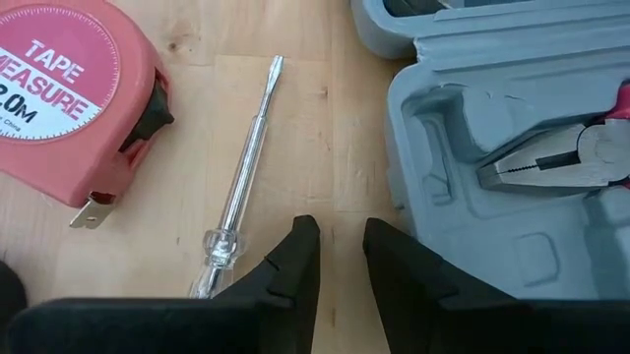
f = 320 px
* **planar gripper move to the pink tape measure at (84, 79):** 8cm left; 5cm up
